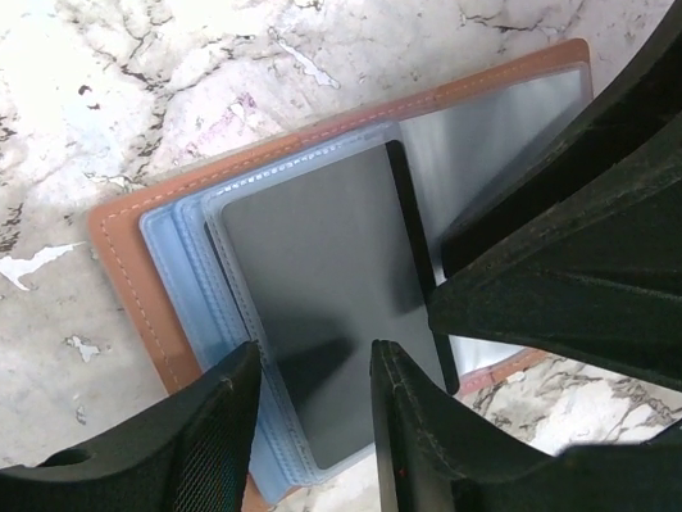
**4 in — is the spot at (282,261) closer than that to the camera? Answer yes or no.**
no

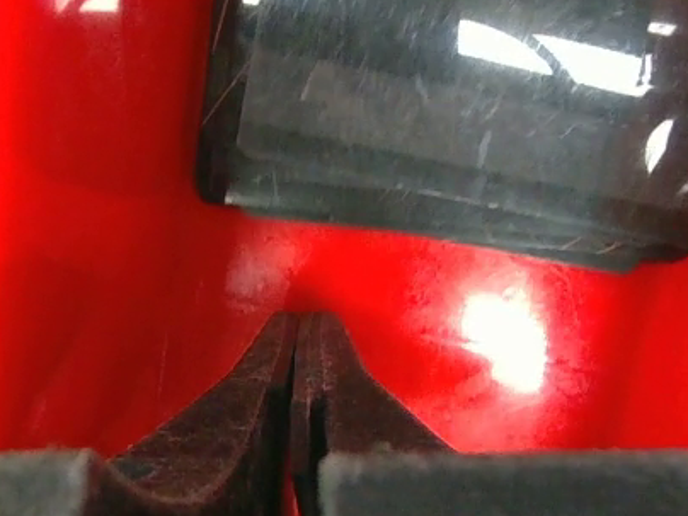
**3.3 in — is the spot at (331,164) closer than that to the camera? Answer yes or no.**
no

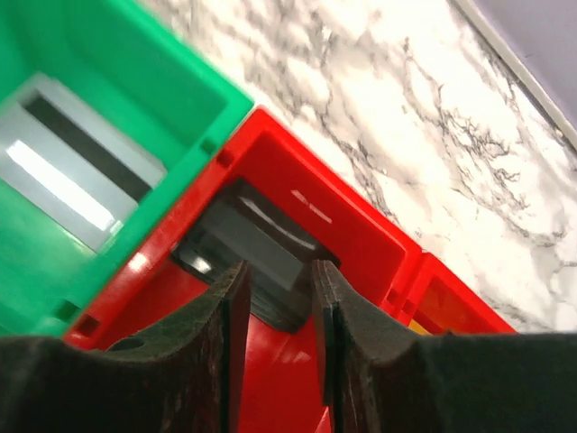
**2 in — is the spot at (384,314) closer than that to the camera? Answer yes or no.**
no

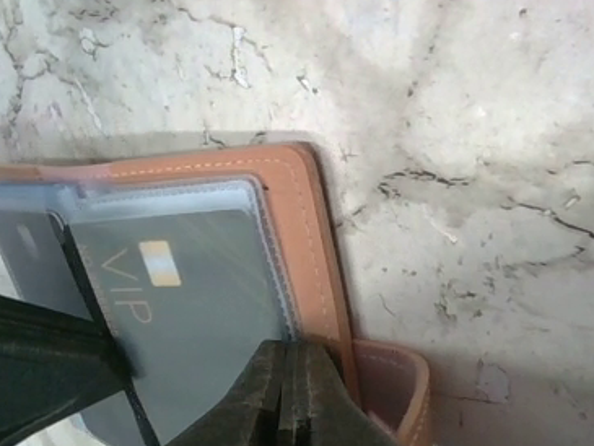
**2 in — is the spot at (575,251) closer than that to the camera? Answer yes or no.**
no

